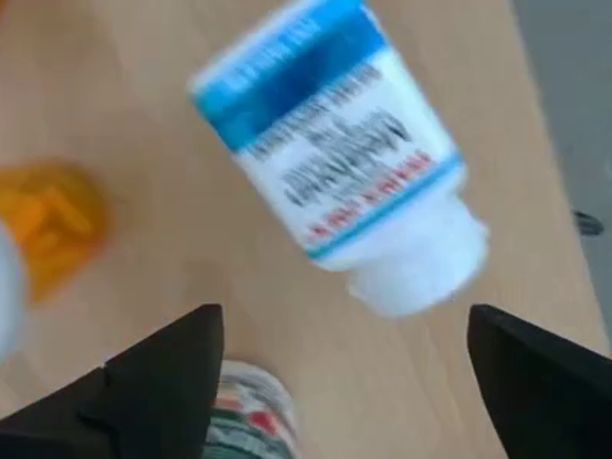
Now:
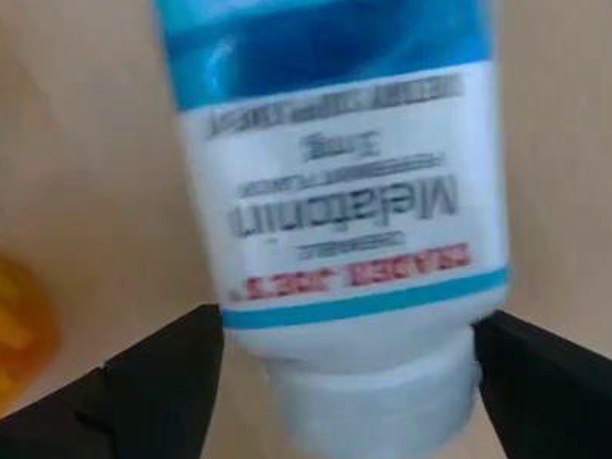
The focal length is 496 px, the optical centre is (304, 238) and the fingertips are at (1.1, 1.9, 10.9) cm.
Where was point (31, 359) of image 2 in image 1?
[92, 245]
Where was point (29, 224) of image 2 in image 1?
[99, 147]
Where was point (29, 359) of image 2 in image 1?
[91, 245]
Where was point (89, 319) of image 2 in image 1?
[139, 220]
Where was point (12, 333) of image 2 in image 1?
[80, 222]
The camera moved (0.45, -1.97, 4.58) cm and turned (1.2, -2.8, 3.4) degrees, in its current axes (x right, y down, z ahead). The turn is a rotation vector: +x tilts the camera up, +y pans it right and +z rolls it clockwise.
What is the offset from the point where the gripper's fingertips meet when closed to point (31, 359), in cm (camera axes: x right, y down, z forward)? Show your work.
In image 1: (92, 245)
Lens distortion: small
Without the rotation = (92, 245) rotated by (-1.2, 2.8, -3.4) degrees = (121, 267)
Shift in y = 267 - 359 = -92 px
Pixels from centre = 267 - 238 = 29 px
Depth = (focal length · move down - pixels from centre · move ahead) / shift = (496 · (-1.97) - 29 · 4.58) / (-92) = (-977.12 - 132.82) / (-92) = -1109.94 / (-92) = 12.1 cm
Right of the camera = (x - centre x) · depth / focal length = (31 - 304) · 12.1 / 496 = -6.7 cm
Down from the camera = (y - centre y) · depth / focal length = (359 - 238) · 12.1 / 496 = 3.0 cm
Offset = (right, down, depth) - fingertips = (-6.7, 3.0, 12.1) - (1.1, 1.9, 10.9) = (-7.8, 1.1, 1.2) cm
Would closing now pinch that exact spot? no
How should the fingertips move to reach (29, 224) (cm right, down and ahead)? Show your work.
In image 1: (99, 147)
Lens distortion: small
Without the rotation = (99, 147) rotated by (-1.2, 2.8, -3.4) degrees = (123, 171)
Shift in x = 123 - 29 = 94 px
Pixels from centre = 123 - 304 = -181 px
Depth = (focal length · move right - pixels from centre · move ahead) / shift = (496 · 0.45 - (-181) · 4.58) / 94 = (223.2 - (-828.98)) / 94 = 1052.18 / 94 = 11.2 cm
Right of the camera = (x - centre x) · depth / focal length = (29 - 304) · 11.2 / 496 = -6.2 cm
Down from the camera = (y - centre y) · depth / focal length = (224 - 238) · 11.2 / 496 = -0.3 cm
Offset = (right, down, depth) - fingertips = (-6.2, -0.3, 11.2) - (1.1, 1.9, 10.9) = (-7.3, -2.2, 0.3) cm
Would closing now pinch that exact spot? no
